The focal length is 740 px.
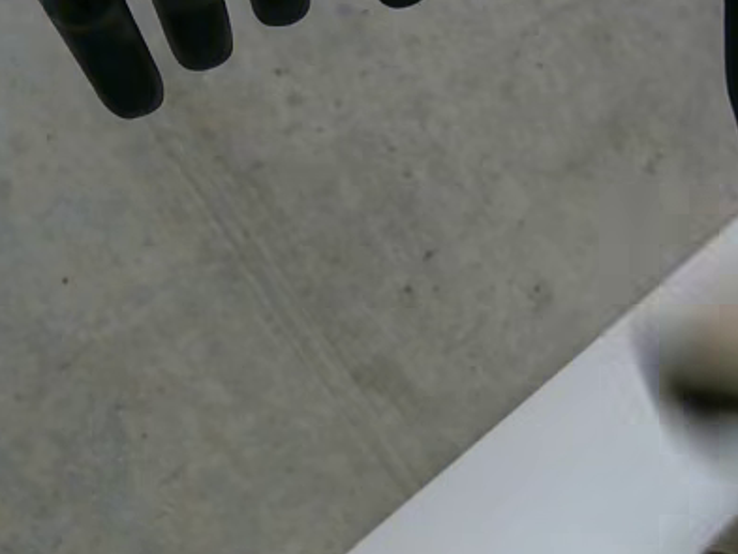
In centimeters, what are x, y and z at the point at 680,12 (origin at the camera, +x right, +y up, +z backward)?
(35.9, 30.5, -82.3)

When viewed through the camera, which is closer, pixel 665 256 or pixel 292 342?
pixel 292 342

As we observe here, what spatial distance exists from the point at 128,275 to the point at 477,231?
0.318 metres

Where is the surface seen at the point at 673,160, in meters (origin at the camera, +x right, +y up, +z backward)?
(0.336, 0.129, -0.792)

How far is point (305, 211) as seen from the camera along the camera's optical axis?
66.1 centimetres

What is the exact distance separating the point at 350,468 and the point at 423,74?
37.7 centimetres

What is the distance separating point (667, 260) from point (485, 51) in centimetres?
29.4

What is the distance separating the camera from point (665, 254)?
30.43 inches

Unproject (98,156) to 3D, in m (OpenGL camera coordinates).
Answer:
(-0.219, 0.098, -0.617)

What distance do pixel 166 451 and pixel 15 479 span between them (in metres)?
0.108

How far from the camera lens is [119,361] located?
60.0cm

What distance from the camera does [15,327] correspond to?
1.909ft

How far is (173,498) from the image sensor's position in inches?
23.54

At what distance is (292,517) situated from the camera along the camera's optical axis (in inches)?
24.52

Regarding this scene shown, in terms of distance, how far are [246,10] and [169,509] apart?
0.434 m

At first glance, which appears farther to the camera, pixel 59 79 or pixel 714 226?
pixel 714 226

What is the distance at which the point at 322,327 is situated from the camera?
652mm

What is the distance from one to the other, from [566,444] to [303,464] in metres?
0.225

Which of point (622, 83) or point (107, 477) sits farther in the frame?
point (622, 83)

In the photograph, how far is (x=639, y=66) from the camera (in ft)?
2.609

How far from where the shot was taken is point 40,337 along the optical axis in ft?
1.921
